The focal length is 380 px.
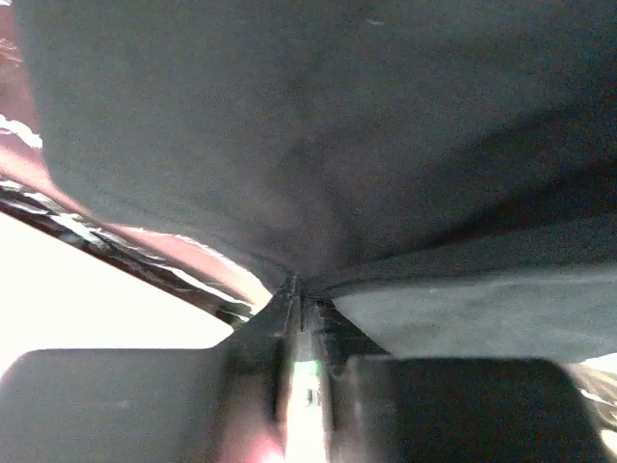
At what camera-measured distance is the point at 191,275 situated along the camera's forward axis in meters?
0.273

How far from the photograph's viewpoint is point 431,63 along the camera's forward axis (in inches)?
3.98

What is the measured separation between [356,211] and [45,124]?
12.7 centimetres

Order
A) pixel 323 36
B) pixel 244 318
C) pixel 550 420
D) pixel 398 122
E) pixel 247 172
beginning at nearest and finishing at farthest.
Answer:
pixel 550 420
pixel 323 36
pixel 398 122
pixel 247 172
pixel 244 318

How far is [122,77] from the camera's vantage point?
0.380 ft

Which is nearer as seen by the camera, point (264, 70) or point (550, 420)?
point (550, 420)

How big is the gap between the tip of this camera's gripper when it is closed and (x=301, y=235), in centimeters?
2.1

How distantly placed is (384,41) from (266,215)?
7.9 centimetres

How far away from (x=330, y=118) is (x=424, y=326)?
13.1 centimetres

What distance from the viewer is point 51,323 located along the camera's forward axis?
1.034ft

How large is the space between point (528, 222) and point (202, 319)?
239mm

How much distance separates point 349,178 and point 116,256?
8.92 inches

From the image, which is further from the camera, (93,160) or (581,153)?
(93,160)

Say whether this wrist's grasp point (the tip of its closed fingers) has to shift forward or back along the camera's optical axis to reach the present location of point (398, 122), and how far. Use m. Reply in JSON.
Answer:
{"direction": "back", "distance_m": 0.033}

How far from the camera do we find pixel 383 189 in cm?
13.9

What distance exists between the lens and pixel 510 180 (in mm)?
130

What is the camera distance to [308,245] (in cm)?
16.2

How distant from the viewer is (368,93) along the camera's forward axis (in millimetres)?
109

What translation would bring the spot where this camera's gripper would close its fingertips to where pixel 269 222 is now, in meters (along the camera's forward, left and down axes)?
(0.006, 0.015, -0.025)

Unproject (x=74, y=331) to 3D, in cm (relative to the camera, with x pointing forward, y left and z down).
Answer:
(32.3, 20.4, 8.3)

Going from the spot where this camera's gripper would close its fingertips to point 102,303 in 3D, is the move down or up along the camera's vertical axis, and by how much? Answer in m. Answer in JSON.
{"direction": "down", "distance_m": 0.036}

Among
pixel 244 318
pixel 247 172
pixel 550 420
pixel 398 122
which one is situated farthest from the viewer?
pixel 244 318

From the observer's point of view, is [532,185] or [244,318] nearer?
[532,185]

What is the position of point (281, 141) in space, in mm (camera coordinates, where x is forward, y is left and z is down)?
(127, 10, -32)

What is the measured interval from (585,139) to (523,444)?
11.9cm

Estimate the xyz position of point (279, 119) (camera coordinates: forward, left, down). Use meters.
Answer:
(0.120, 0.010, -0.037)

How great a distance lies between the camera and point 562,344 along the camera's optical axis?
19.1cm
